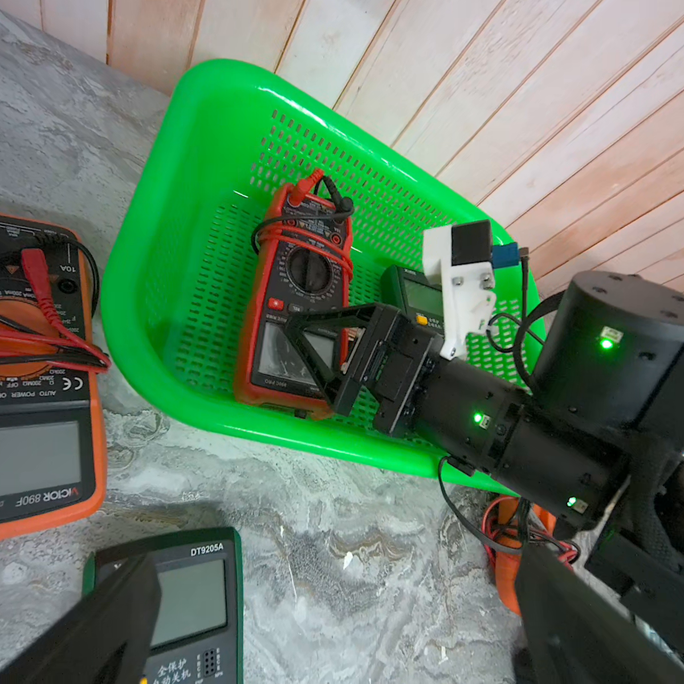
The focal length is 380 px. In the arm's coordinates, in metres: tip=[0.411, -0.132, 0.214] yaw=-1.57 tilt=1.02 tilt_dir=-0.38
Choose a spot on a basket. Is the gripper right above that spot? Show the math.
Basket: pixel (137, 284)
Going straight down, the gripper lands at: (189, 554)
Gap right in the picture ≈ -0.059 m
Gap up in the picture ≈ 0.120 m
Picture right, in the arm's axes = (cos(yaw), sin(yaw)) = (cos(-1.57), sin(-1.57)) = (0.001, -1.000)
Picture up, in the arm's axes = (-sin(yaw), cos(yaw)) = (1.000, 0.001)
Move = gap right × picture right + gap up × picture up = -0.059 × (0.001, -1.000) + 0.120 × (1.000, 0.001) = (0.120, 0.059) m
New position = tip + move = (0.411, -0.132) + (0.120, 0.059) = (0.531, -0.073) m
Distance to move = √(0.120² + 0.059²) = 0.134 m
Lined up (within 0.02 m)? 0.134 ≥ 0.02, so no
